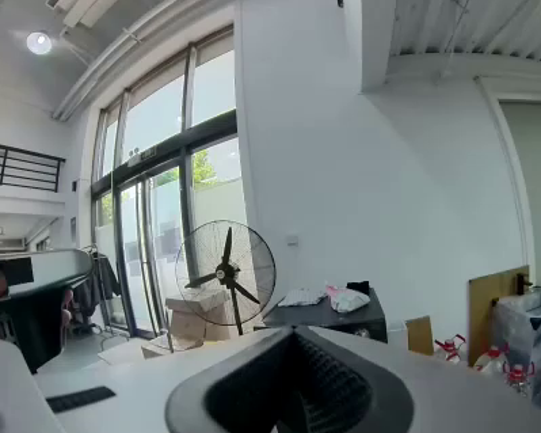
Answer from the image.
which one is more distant point (278,50) or point (224,116)
Return JSON. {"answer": "point (224,116)"}
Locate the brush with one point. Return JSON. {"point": null}
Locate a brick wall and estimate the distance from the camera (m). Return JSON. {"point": null, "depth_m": null}
Camera distance of point (242,45)? (in m) Return JSON. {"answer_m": 2.27}
Give a pixel on the standing fan, and its distance along the optical axis in m. Return JSON. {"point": [225, 277], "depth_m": 1.66}
